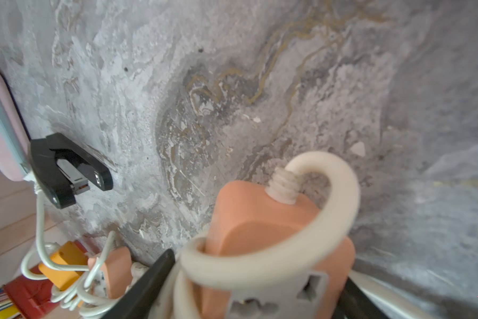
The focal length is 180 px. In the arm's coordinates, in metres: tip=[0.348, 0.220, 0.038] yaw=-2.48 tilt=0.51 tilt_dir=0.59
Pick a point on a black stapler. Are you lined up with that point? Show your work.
Black stapler: pixel (64, 168)
Spot straight below the gripper: (265, 226)
Gap right in the picture ≈ -0.211 m
Gap up in the picture ≈ -0.002 m
Picture right, in the arm's axes = (cos(yaw), sin(yaw)) = (cos(-2.48), sin(-2.48)) = (-0.789, -0.614)
Picture up, in the arm's axes = (-sin(yaw), cos(yaw)) = (0.614, -0.789)
Move = gap right * picture right + gap up * picture up = -0.211 * (-0.789, -0.614) + (-0.002) * (0.614, -0.789) = (0.165, 0.131) m
New position = tip + move = (0.348, 0.220) + (0.165, 0.131) = (0.513, 0.351) m
Length of the move = sqrt(0.165^2 + 0.131^2) = 0.211 m
Lined up (within 0.02 m)? 0.211 >= 0.02, so no
